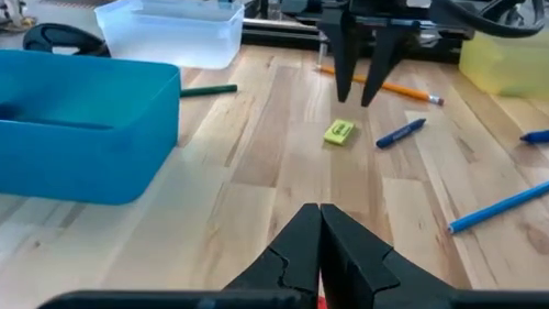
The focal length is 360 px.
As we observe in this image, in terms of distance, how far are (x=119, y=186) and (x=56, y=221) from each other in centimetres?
4.7

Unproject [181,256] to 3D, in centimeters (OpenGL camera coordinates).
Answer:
(-6.0, -6.6, -23.2)

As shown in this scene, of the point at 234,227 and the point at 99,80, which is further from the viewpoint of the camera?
the point at 99,80

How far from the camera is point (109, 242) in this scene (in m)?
0.240

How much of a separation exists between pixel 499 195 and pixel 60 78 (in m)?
0.420

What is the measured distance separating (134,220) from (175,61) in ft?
1.027

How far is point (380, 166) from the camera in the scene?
0.324 meters

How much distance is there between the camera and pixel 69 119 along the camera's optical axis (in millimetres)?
375

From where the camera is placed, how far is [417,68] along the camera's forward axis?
1.815ft

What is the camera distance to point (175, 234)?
24.7 centimetres

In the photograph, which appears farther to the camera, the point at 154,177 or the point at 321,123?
the point at 321,123

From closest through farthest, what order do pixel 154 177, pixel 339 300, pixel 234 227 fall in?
pixel 339 300
pixel 234 227
pixel 154 177

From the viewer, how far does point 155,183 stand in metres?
0.294

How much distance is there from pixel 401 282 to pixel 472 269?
20.8 centimetres

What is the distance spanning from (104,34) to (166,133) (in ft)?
0.900

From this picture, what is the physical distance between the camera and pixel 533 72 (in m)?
0.457

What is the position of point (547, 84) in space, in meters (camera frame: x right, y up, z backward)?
(0.373, 0.096, -0.464)

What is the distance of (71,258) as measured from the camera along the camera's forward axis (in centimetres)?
22.8

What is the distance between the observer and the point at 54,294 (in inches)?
8.15

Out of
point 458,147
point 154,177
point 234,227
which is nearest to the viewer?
point 234,227

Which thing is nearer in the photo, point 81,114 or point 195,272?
point 195,272

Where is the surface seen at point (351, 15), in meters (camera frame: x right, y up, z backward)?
(0.075, 0.132, -0.339)

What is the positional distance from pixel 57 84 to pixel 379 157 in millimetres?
322
